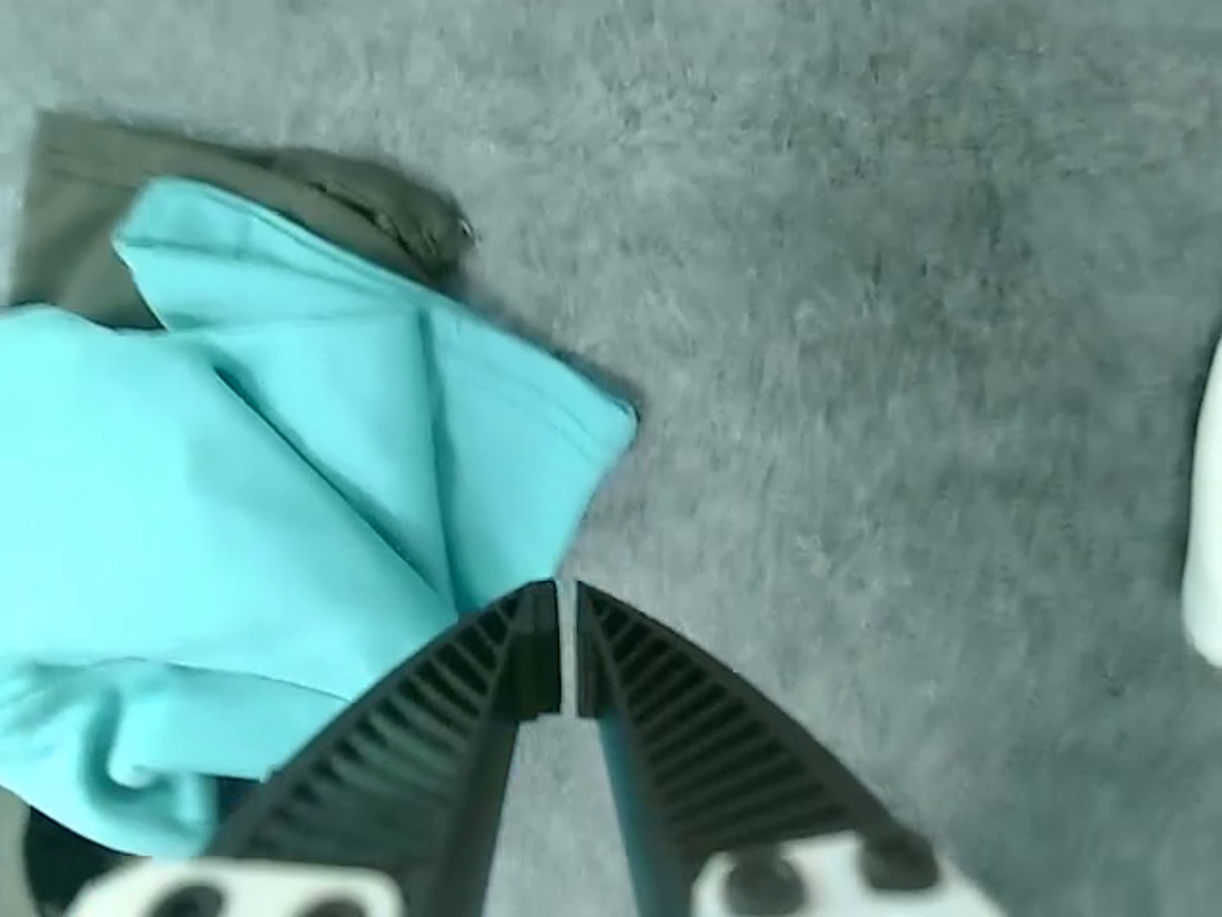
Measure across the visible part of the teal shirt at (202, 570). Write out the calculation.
Physical size: about 15.3 cm
Edge pixels: (58, 818), (380, 269)
Apparent size = sqrt((380 - 58)^2 + (818 - 269)^2) = 636 px
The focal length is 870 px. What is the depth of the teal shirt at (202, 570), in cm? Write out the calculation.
Distance from the camera = focal length * physical size / apparent size = 870 * 15.3 / 636 = 20.9 cm
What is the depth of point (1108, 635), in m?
0.244
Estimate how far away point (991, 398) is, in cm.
23.1
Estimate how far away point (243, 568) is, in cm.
19.8
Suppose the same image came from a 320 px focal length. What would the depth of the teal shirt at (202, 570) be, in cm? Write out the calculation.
Distance from the camera = focal length * physical size / apparent size = 320 * 15.3 / 636 = 7.7 cm
